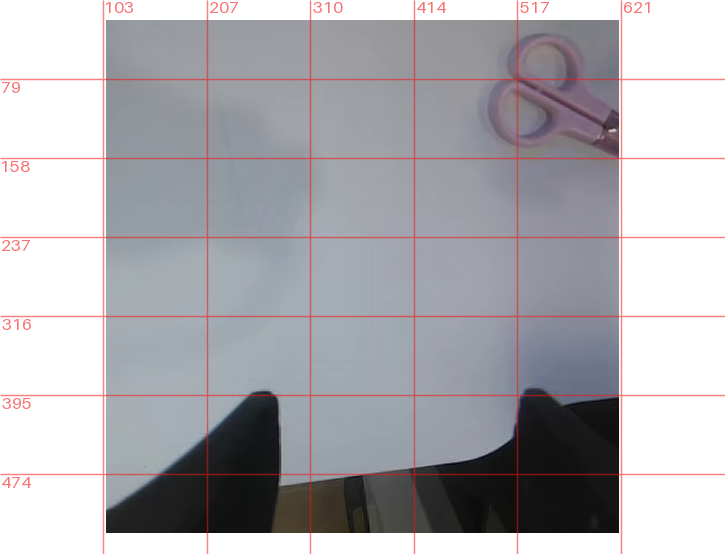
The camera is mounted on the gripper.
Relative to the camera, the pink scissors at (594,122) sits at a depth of 28.3 cm.
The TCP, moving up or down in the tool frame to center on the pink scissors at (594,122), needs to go 4.7 cm up.
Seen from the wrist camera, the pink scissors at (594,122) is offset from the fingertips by 9.8 cm to the right.
